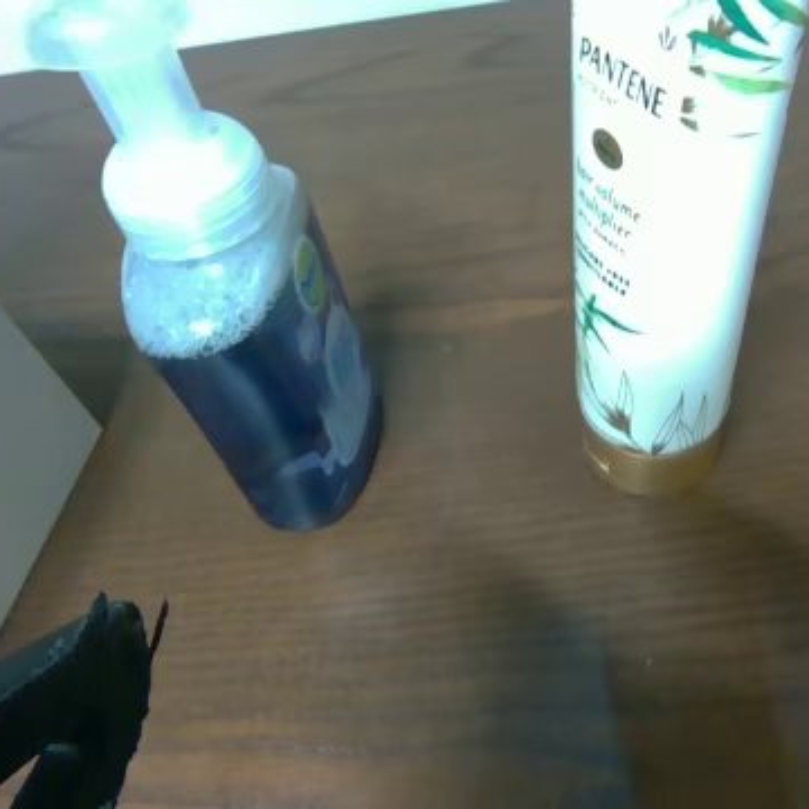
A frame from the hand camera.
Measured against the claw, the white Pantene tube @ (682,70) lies right.
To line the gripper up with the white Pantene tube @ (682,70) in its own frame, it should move 3.4 centimeters to the right and 7.1 centimeters up.
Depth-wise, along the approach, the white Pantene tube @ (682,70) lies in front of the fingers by 8.1 centimeters.
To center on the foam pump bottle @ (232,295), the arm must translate left.
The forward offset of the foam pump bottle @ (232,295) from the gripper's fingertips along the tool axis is 11.1 centimeters.
